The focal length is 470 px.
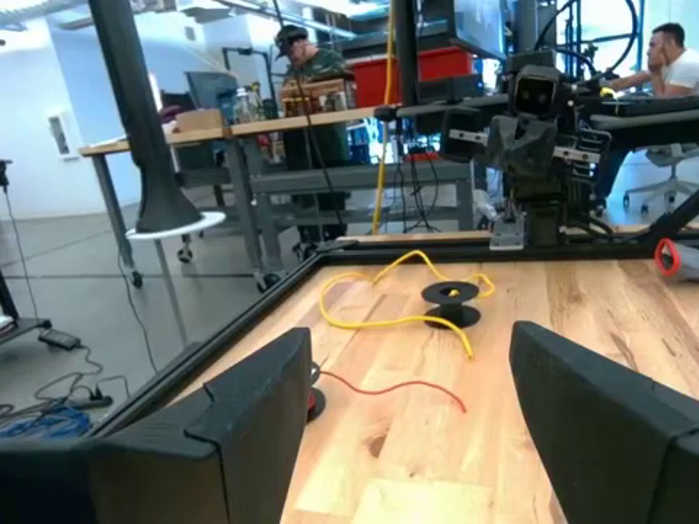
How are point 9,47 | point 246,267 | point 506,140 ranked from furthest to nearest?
point 9,47
point 246,267
point 506,140

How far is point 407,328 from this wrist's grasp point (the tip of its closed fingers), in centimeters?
46.4

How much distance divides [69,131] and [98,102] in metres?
0.46

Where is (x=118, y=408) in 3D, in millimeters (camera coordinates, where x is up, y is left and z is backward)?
(-140, 220, -458)

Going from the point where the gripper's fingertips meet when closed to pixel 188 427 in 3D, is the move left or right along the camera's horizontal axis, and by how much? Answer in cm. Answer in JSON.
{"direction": "left", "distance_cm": 3.6}

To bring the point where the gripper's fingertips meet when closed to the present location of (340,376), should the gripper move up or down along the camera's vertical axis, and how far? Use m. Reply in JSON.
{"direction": "down", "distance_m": 0.098}

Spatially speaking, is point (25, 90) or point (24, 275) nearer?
point (24, 275)

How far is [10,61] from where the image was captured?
4.75 meters

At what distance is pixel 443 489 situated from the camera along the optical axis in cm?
32.6

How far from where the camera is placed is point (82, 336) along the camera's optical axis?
257.2 cm

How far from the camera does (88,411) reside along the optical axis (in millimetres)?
1876

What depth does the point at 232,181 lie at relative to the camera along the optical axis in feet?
9.05

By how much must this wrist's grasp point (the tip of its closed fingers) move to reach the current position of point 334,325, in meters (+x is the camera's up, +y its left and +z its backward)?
(-0.061, 0.034, -0.494)

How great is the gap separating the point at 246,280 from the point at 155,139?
1.39 meters

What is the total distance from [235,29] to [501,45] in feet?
15.21

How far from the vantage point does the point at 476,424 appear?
1.262ft

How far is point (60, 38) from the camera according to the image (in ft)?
15.76

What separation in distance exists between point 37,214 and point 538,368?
20.019 ft

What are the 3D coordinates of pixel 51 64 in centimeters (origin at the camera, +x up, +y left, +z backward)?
(194.7, 293.3, -476.7)

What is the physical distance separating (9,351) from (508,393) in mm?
2895

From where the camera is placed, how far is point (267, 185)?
2696mm

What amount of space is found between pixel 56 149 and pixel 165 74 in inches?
54.51

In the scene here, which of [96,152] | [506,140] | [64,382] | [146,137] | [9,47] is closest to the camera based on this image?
[506,140]

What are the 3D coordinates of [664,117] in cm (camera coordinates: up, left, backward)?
(31.5, -68.5, -98.9)

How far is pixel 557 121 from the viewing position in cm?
57.9

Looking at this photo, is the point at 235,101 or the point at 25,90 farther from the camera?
the point at 25,90
